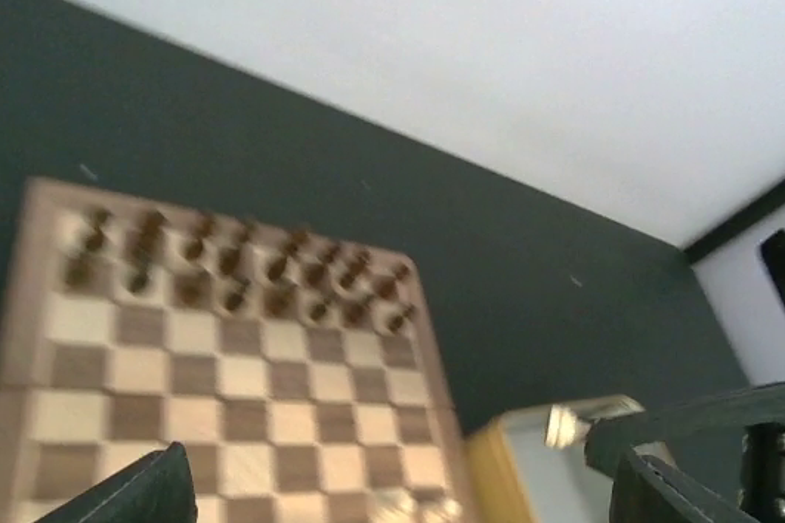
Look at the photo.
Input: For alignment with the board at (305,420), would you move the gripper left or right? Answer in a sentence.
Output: Relative to the end effector, the board at (305,420) falls on the left.
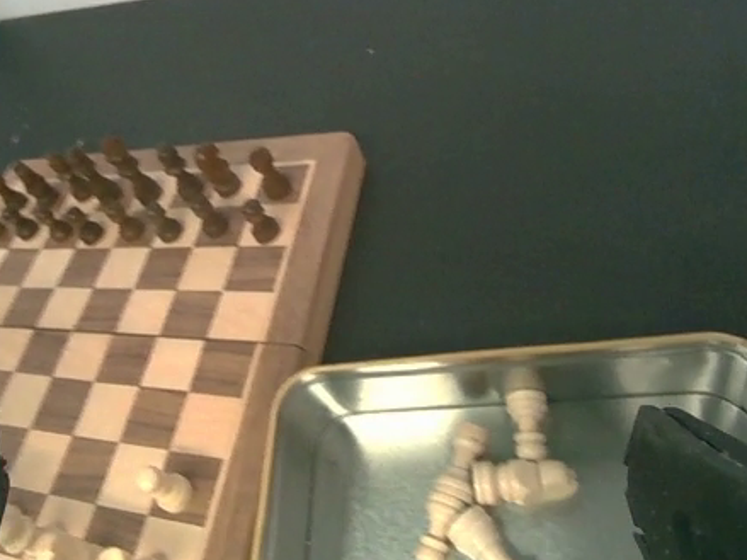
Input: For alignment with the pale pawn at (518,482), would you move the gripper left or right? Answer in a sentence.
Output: Relative to the end effector, the pale pawn at (518,482) falls on the right.
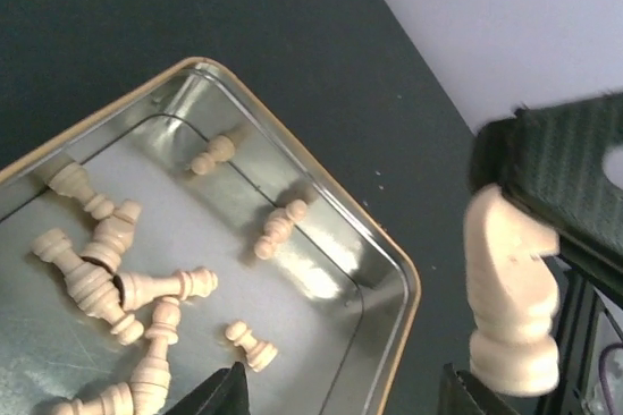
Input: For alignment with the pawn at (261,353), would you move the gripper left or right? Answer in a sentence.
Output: Relative to the end effector, the pawn at (261,353) falls on the left.
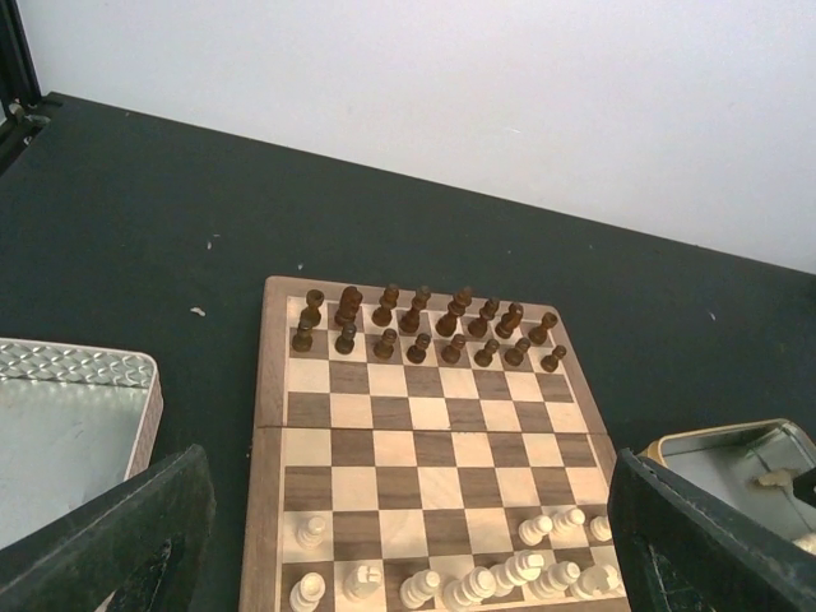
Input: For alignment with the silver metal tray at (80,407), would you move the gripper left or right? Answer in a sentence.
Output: Relative to the end effector, the silver metal tray at (80,407) falls on the left.
